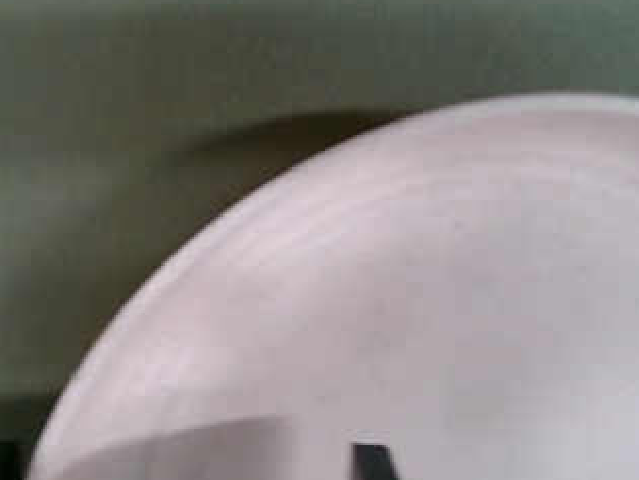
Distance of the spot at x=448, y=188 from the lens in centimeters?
roughly 15.3 centimeters

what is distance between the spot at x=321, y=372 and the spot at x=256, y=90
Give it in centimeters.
roughly 5.8 centimeters

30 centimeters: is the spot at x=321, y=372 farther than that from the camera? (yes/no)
no

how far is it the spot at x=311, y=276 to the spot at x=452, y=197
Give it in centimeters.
roughly 3.1 centimeters

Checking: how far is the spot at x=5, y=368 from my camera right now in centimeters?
roughly 15.4 centimeters

